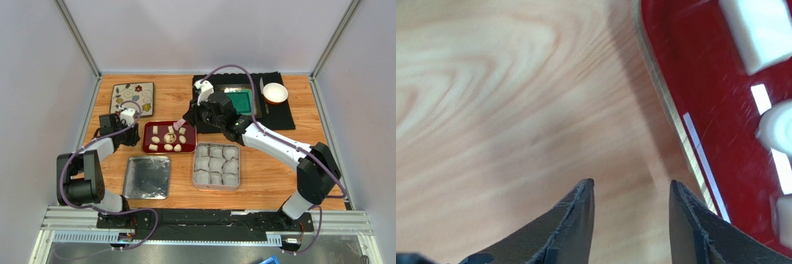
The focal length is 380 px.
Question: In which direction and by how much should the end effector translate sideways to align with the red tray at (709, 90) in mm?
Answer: right by 34

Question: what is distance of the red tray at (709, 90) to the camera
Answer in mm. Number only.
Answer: 165

